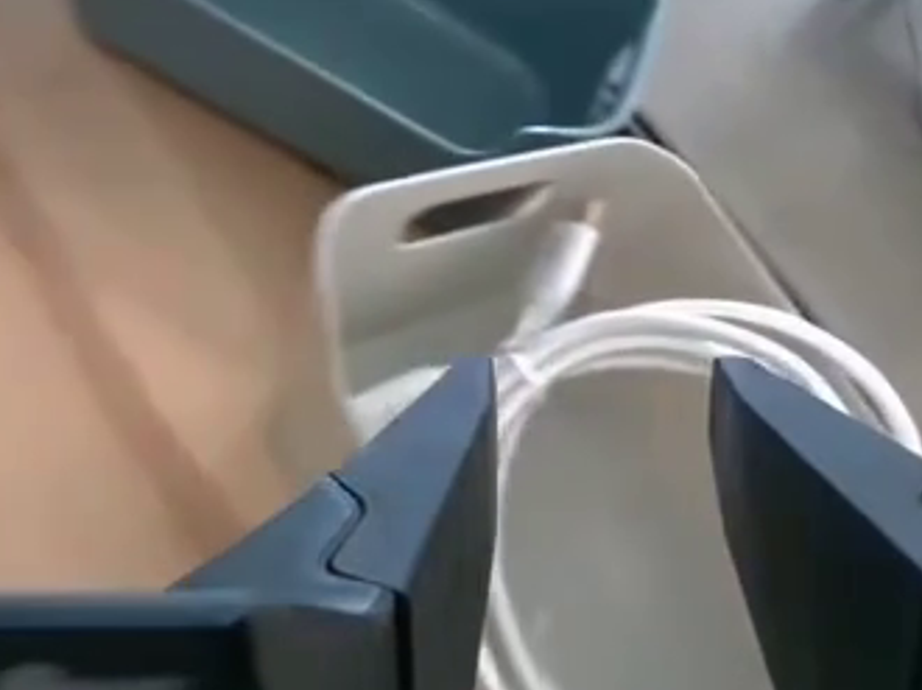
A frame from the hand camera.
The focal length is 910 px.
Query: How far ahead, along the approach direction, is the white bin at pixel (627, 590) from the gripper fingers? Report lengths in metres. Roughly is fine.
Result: About 0.13 metres, forward only.
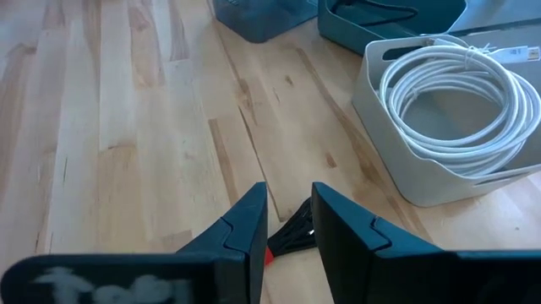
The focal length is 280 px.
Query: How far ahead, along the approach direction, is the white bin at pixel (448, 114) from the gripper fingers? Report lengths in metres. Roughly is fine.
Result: About 0.27 metres, forward only.
